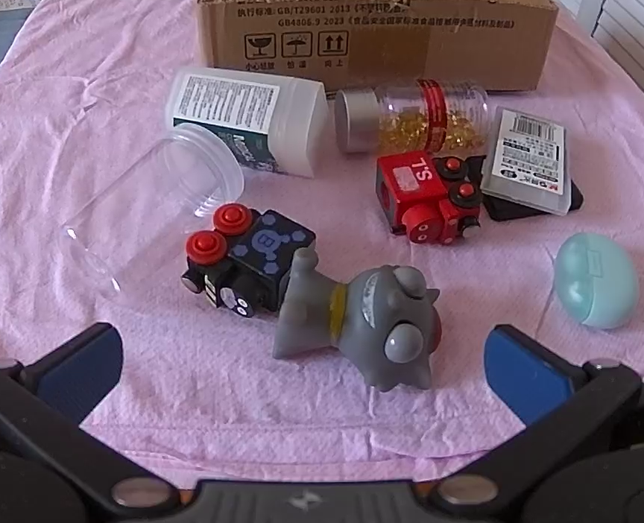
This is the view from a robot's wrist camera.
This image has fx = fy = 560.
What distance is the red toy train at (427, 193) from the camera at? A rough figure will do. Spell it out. twenty-nine centimetres
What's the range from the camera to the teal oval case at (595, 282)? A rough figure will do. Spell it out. twenty-six centimetres
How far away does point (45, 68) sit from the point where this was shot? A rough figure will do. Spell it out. thirty-nine centimetres
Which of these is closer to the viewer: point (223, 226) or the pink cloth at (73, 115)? point (223, 226)
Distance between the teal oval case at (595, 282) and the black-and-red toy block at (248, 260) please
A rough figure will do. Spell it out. eighteen centimetres
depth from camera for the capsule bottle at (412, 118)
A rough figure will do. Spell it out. thirty-two centimetres
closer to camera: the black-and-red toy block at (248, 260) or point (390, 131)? the black-and-red toy block at (248, 260)
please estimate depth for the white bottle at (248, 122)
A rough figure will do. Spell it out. twenty-eight centimetres
